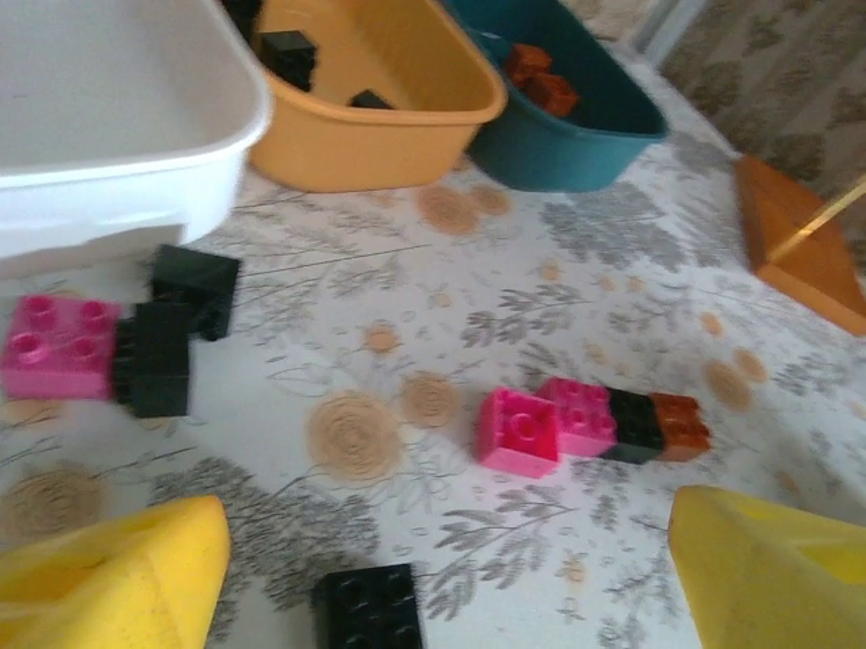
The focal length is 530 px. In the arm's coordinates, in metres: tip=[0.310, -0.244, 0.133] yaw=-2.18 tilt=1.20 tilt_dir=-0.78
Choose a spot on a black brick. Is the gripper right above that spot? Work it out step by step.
Black brick: at (368, 609)
Spot straight below the gripper: (327, 625)
Gap right in the picture ≈ 0.012 m
Gap up in the picture ≈ 0.005 m
Picture right, in the arm's axes = (cos(yaw), sin(yaw)) = (cos(-2.18), sin(-2.18)) = (-0.572, -0.820)
Picture up, in the arm's axes = (-sin(yaw), cos(yaw)) = (0.820, -0.572)
Move = gap right · picture right + gap up · picture up = 0.012 · (-0.572, -0.820) + 0.005 · (0.820, -0.572) = (-0.003, -0.013) m
Target = tip + move = (0.310, -0.244) + (-0.003, -0.013) = (0.307, -0.257) m
Length of the move = √((-0.003)² + (-0.013)²) = 0.013 m
Lined up (within 0.02 m)? 0.013 < 0.02, so yes
